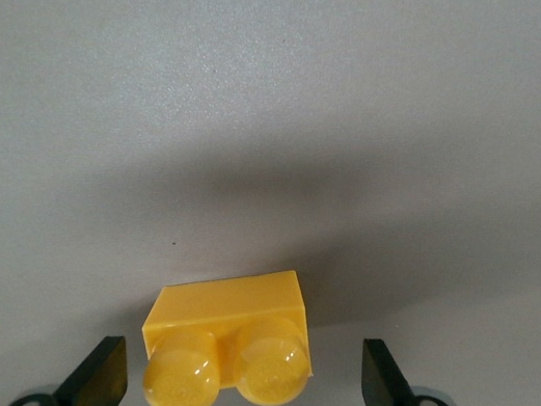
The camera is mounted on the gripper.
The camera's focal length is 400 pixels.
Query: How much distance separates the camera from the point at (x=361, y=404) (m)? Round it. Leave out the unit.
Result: 0.21
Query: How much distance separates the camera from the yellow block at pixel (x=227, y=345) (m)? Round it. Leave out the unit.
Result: 0.15
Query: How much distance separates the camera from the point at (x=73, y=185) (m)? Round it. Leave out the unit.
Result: 0.18
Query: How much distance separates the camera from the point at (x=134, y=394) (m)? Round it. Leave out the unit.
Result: 0.20
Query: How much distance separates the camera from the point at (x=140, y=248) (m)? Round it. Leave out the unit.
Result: 0.18
